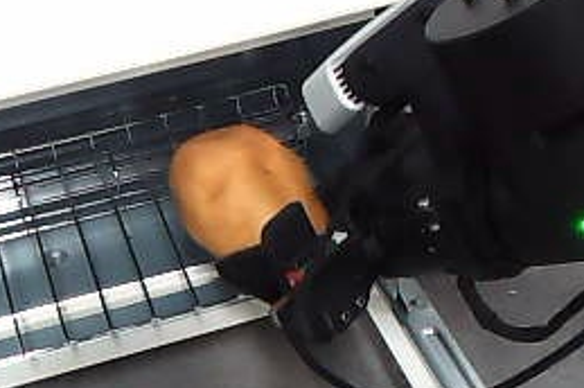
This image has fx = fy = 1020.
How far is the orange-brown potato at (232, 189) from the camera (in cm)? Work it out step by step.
True span ≈ 6.7 cm
Edge pixels: (175, 205), (308, 169)
Span in the image = √((308 - 175)² + (205 - 169)²) = 138 px
Depth = focal length × true span / span in the image = 1020 × 6.7 / 138 = 49.5 cm
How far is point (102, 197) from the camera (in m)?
0.633
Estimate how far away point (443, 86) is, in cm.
37.8
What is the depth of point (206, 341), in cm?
60.9
